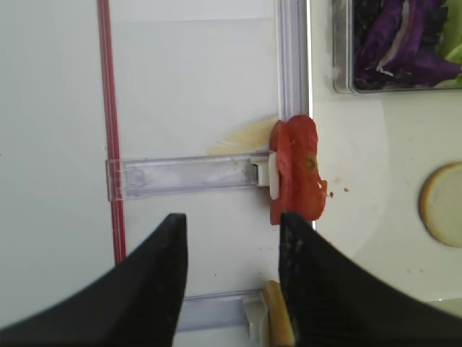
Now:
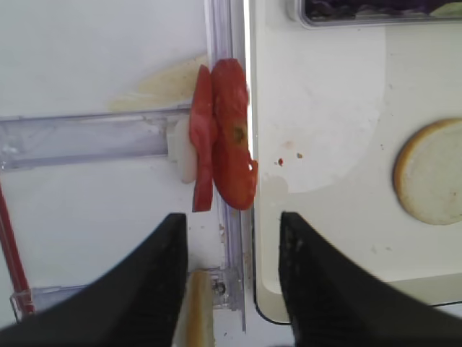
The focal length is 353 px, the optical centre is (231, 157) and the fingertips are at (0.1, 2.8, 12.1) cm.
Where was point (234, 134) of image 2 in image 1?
[308, 163]
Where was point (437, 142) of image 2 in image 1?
[449, 178]
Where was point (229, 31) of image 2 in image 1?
[298, 97]
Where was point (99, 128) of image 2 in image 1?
[199, 167]
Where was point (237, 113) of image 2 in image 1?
[310, 149]
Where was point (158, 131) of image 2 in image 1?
[241, 170]
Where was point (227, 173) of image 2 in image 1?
[300, 193]
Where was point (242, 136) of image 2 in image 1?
[314, 165]
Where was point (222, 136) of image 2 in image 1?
[296, 168]
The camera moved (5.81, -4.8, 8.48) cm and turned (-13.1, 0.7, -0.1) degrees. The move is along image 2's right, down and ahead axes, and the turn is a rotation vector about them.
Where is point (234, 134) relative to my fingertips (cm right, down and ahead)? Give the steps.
In image 1: (308, 163)
Lens distortion: small
Without the rotation = (308, 163) rotated by (13.1, -0.7, 0.1) degrees = (305, 81)
Disparity in x = 305 - 234 = 71 px
Pixels from centre = 305 - 231 = 74 px
Depth = (focal length * move right - pixels from centre * move ahead) / disparity = (353 * 5.81 - 74 * 8.48) / 71 = (2050.93 - 627.52) / 71 = 1423.41 / 71 = 20.0 cm
Right of the camera = (x - centre x) * depth / focal length = (234 - 231) * 20.0 / 353 = 0.2 cm
Down from the camera = (y - centre y) * depth / focal length = (134 - 157) * 20.0 / 353 = -1.3 cm
Offset = (right, down, depth) - fingertips = (0.2, -1.3, 20.0) - (0.1, 2.8, 12.1) = (0.1, -4.1, 7.9) cm
Would the fingertips close on that exact spot? no
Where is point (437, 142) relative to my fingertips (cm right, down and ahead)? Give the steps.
In image 1: (449, 178)
Lens distortion: small
Without the rotation = (449, 178) rotated by (13.1, -0.7, 0.1) degrees = (446, 97)
Disparity in y = 97 - 142 = -45 px
Pixels from centre = 97 - 157 = -60 px
Depth = (focal length * move down - pixels from centre * move ahead) / disparity = (353 * (-4.8) - (-60) * 8.48) / (-45) = (-1694.4 - (-508.8)) / (-45) = -1185.6 / (-45) = 26.3 cm
Right of the camera ~ 15.2 cm
Down from the camera ~ -1.1 cm
Offset = (right, down, depth) - fingertips = (15.2, -1.1, 26.3) - (0.1, 2.8, 12.1) = (15.1, -3.9, 14.2) cm
Would the fingertips close on that exact spot? no
